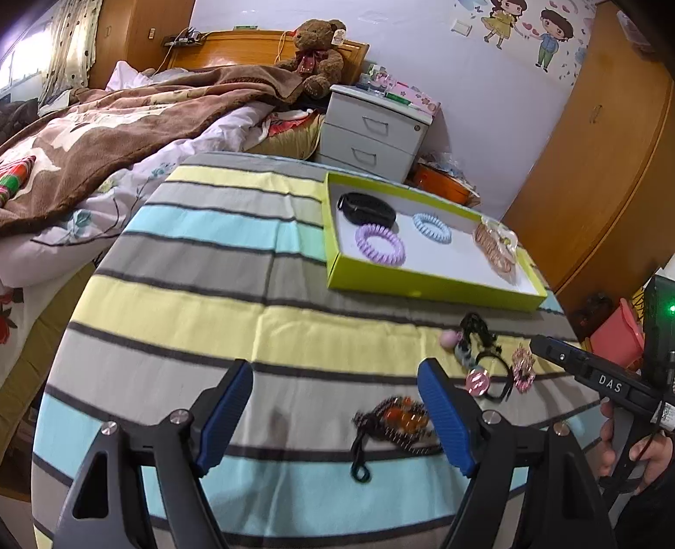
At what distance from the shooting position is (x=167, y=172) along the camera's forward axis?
1.301 ft

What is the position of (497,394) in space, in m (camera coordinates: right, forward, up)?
(0.137, 0.181, -0.099)

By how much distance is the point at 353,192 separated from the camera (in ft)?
0.982

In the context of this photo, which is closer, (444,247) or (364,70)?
(444,247)

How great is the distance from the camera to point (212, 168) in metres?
0.303

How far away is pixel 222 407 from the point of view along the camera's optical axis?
7.9cm

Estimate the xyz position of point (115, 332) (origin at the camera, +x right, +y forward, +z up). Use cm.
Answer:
(-14.9, 13.0, -3.6)

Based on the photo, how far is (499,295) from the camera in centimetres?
23.8

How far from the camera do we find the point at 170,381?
0.410 feet

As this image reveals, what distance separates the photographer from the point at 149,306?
5.99 inches

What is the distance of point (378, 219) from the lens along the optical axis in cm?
27.8

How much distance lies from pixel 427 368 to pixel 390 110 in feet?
3.291

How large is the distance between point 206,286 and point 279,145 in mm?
784

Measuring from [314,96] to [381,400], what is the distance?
1133mm

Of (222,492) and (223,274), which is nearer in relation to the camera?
(222,492)

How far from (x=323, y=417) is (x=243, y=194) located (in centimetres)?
23.8

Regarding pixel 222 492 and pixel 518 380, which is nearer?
pixel 222 492
